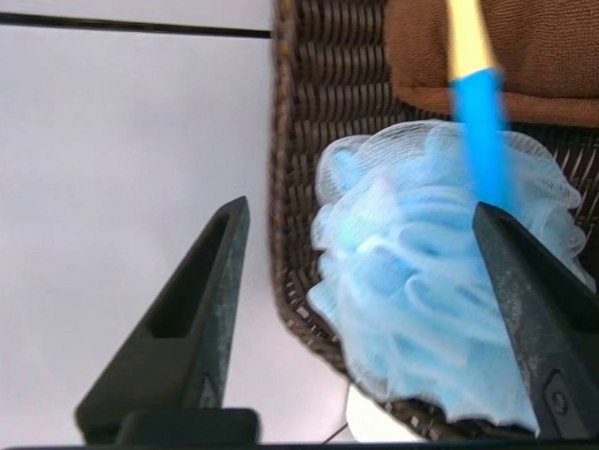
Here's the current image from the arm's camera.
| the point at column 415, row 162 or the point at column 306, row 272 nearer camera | the point at column 415, row 162 |
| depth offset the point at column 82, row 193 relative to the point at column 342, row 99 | -44 millimeters |
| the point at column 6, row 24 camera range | 150 millimeters |
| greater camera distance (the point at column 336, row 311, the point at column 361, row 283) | the point at column 336, row 311 |
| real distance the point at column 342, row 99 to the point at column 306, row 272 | 115 millimeters |
